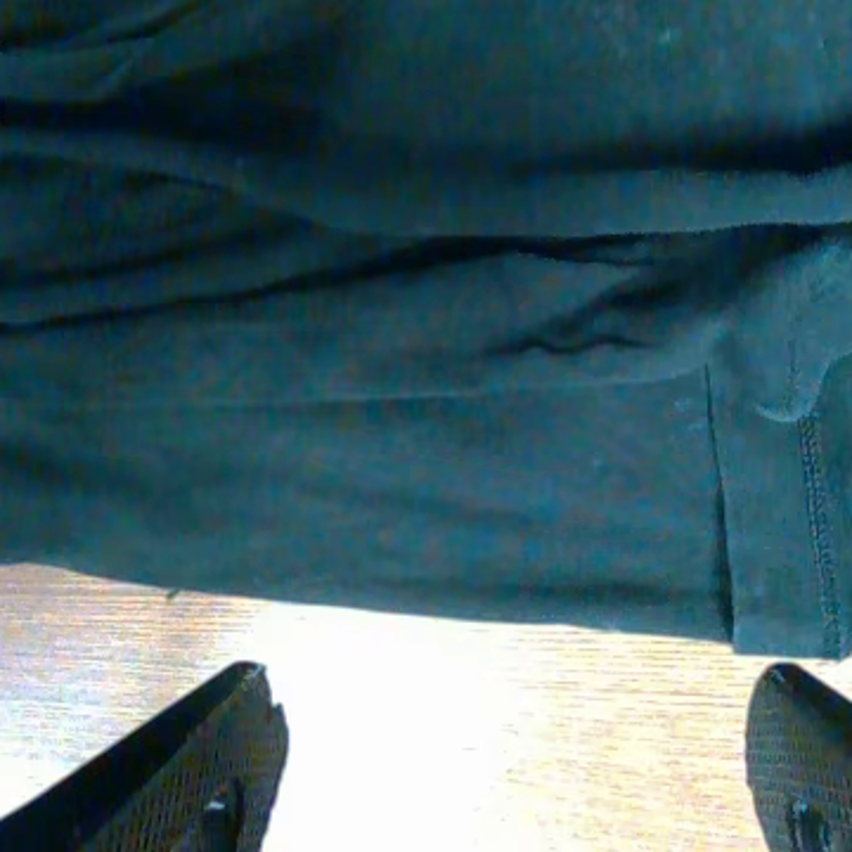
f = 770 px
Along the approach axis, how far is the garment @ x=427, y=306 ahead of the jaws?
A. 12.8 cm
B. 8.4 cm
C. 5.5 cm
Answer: A
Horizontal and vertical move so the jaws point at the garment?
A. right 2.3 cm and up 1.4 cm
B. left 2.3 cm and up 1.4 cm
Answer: B
